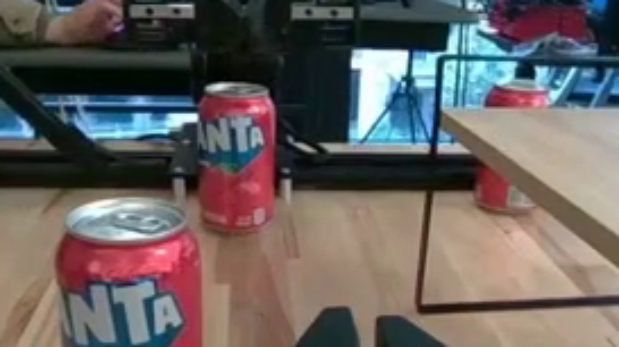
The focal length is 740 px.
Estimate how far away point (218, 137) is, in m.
0.612
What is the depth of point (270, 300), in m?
0.530
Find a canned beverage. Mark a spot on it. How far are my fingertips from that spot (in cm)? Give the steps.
Where the fingertips would meet: at (382, 338), depth ≈ 10.9 cm
Canned beverage: at (130, 271), depth ≈ 31.1 cm
Forward = object depth - fingertip depth = 31.1 - 10.9 = 20.2 cm
Right of the fingertips ≈ -8.7 cm
Down from the fingertips ≈ 0.6 cm
Total distance = √(forward² + right² + down²) = √(20.2² + (-8.7)² + 0.6²) = 22.0 cm
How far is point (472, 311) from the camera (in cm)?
52.6
